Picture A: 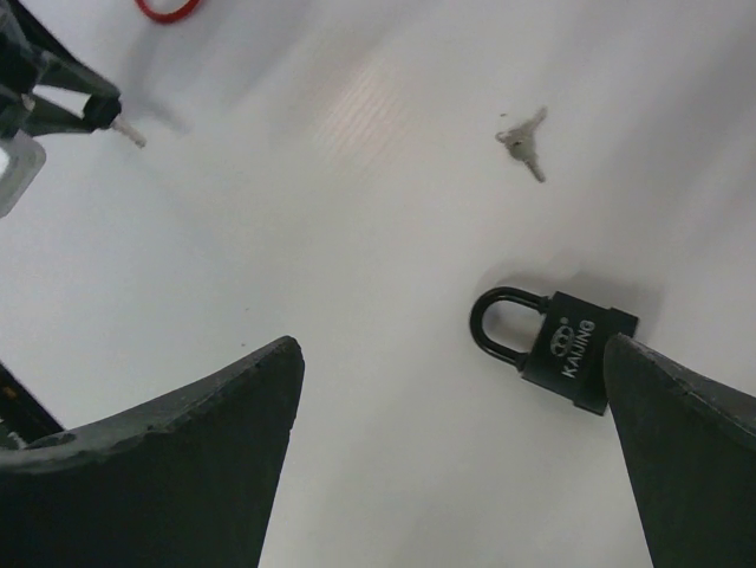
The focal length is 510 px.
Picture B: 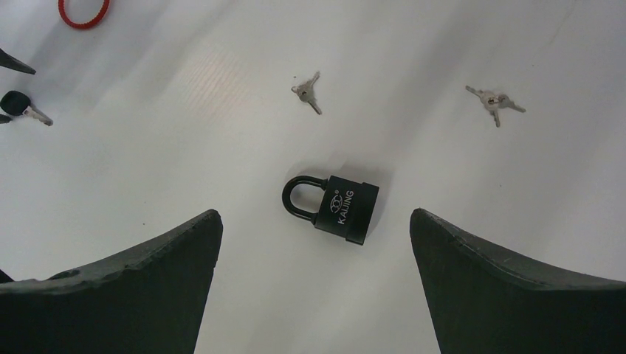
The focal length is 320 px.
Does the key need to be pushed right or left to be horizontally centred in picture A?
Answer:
left
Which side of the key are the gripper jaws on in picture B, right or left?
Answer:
right
